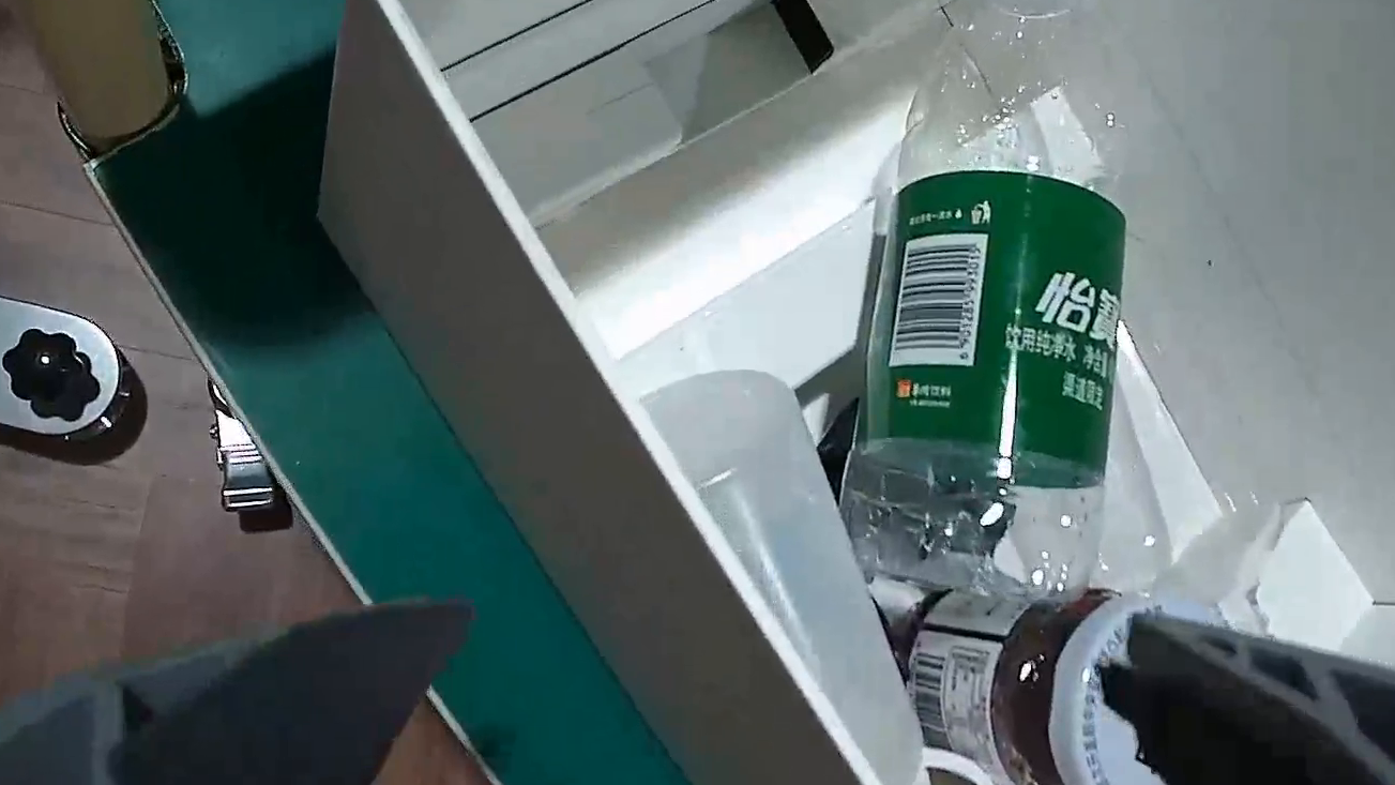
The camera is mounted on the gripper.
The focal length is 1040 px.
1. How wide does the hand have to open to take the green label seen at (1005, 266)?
5.6 centimeters.
